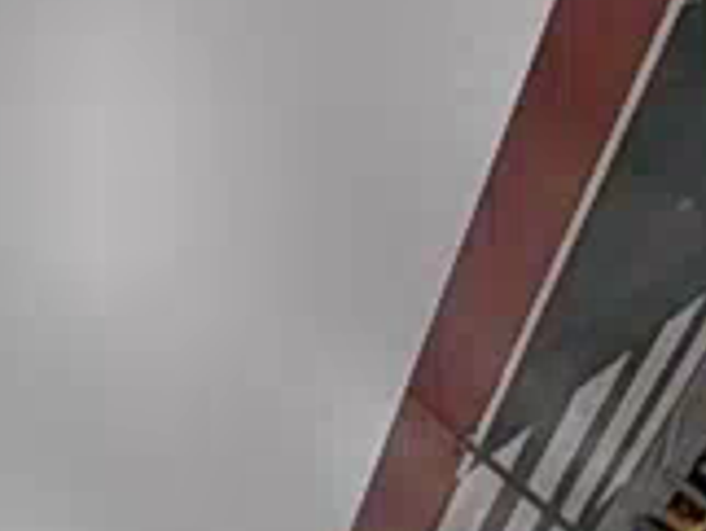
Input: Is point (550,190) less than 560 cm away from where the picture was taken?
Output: yes
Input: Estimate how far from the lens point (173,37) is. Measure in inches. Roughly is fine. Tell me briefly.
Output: The estimated depth of point (173,37) from the camera is 12 in.
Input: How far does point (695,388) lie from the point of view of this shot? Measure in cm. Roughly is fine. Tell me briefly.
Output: Relative to the camera, point (695,388) sits at a depth of 666 cm.
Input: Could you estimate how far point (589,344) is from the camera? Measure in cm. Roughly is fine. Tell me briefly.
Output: Point (589,344) sits 421 cm from the camera.
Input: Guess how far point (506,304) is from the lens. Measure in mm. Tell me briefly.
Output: The distance from the camera to point (506,304) is 3232 mm.
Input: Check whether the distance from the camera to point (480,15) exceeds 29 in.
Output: no
